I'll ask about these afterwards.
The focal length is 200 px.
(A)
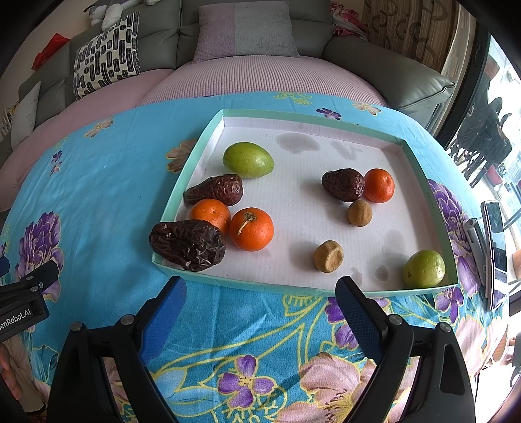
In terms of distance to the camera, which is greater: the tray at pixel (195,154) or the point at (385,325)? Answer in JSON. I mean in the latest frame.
{"estimate": "tray at pixel (195,154)"}
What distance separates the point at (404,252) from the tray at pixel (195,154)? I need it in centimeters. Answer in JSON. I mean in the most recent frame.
{"estimate_cm": 25.5}
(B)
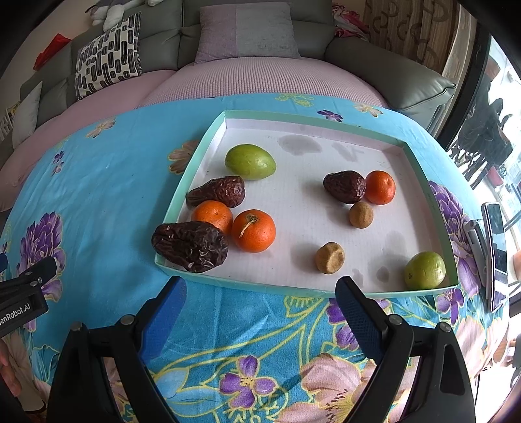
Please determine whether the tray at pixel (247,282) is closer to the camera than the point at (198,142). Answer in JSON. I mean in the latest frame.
{"estimate": true}
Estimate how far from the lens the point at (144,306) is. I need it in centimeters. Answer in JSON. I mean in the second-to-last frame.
{"estimate_cm": 7.6}
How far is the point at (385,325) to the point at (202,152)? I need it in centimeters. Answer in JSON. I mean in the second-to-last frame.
{"estimate_cm": 23.8}
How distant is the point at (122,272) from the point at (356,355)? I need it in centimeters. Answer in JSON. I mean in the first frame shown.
{"estimate_cm": 22.2}
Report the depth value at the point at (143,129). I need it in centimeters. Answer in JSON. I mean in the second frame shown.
{"estimate_cm": 29.4}
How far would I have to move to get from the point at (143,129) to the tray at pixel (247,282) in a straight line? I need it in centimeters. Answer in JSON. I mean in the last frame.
{"estimate_cm": 33.8}
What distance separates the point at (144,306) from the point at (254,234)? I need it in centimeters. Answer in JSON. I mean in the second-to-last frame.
{"estimate_cm": 9.6}
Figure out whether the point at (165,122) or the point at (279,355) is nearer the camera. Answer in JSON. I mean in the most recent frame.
{"estimate": "point at (279,355)"}
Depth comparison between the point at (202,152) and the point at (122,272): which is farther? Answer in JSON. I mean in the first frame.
{"estimate": "point at (202,152)"}
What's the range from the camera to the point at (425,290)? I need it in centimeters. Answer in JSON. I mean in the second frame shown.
{"estimate_cm": 12.3}
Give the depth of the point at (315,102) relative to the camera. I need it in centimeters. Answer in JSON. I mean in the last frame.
{"estimate_cm": 34.5}
